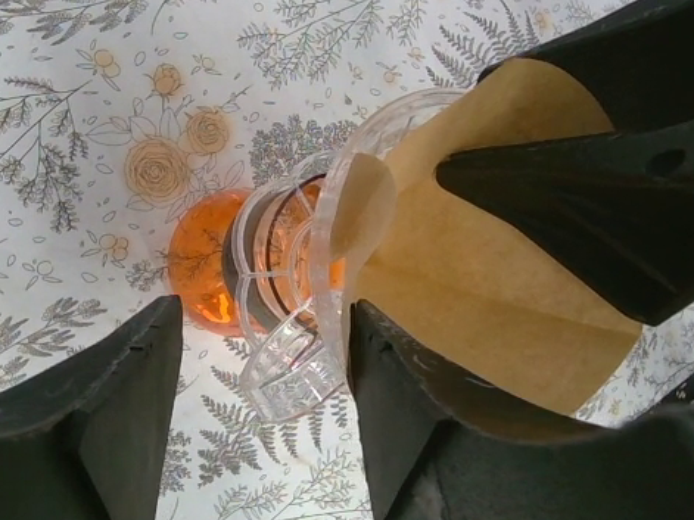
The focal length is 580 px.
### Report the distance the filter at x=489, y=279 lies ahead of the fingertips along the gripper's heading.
3.2 centimetres.

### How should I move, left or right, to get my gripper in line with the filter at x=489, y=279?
Right.

